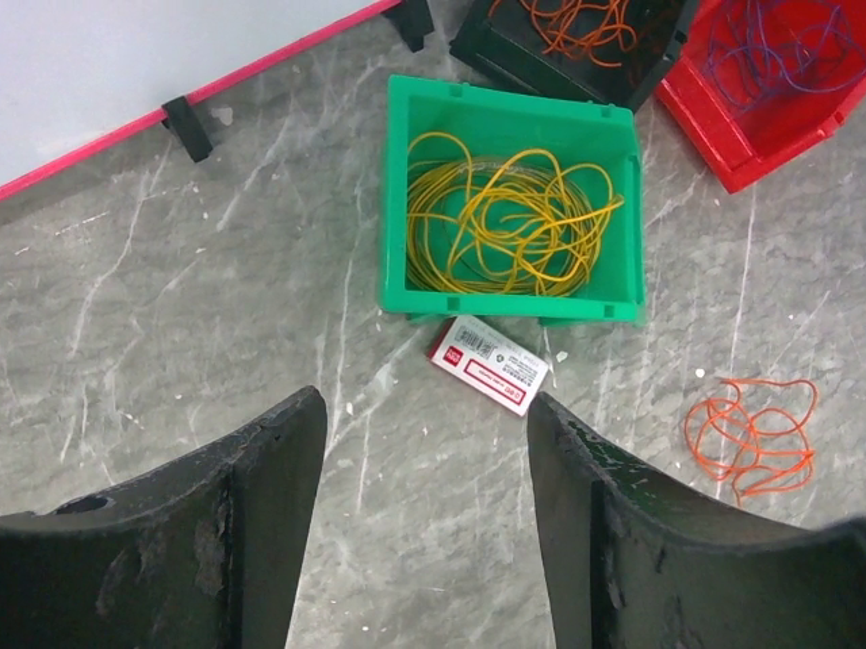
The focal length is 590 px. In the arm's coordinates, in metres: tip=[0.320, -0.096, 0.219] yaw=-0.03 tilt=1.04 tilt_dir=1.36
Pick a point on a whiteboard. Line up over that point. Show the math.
Whiteboard: at (18, 80)
Going straight down, the gripper lands at: (334, 396)
Offset right in the picture ≈ -0.159 m
Offset up in the picture ≈ 0.147 m
Picture right, in the arm's axes = (cos(yaw), sin(yaw)) = (cos(-0.03), sin(-0.03)) = (1.000, -0.030)
Picture up, in the arm's axes = (-sin(yaw), cos(yaw)) = (0.030, 1.000)
Move = offset right · picture right + offset up · picture up = -0.159 · (1.000, -0.030) + 0.147 · (0.030, 1.000) = (-0.155, 0.152) m
Goal = tip + move = (0.320, -0.096) + (-0.155, 0.152) = (0.165, 0.056) m
Length of the move = √((-0.155)² + 0.152²) = 0.217 m
Lined up before moving (within 0.02 m)? 0.217 ≥ 0.02, so no
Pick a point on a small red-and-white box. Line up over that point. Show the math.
Small red-and-white box: at (472, 352)
Going straight down, the gripper lands at: (334, 396)
Offset right in the picture ≈ 0.081 m
Offset up in the picture ≈ 0.028 m
Picture right, in the arm's axes = (cos(yaw), sin(yaw)) = (cos(-0.03), sin(-0.03)) = (1.000, -0.030)
Picture up, in the arm's axes = (-sin(yaw), cos(yaw)) = (0.030, 1.000)
Move = offset right · picture right + offset up · picture up = 0.081 · (1.000, -0.030) + 0.028 · (0.030, 1.000) = (0.082, 0.026) m
Goal = tip + move = (0.320, -0.096) + (0.082, 0.026) = (0.402, -0.070) m
Length of the move = √(0.082² + 0.026²) = 0.086 m
Lined up before moving (within 0.02 m)? 0.086 ≥ 0.02, so no
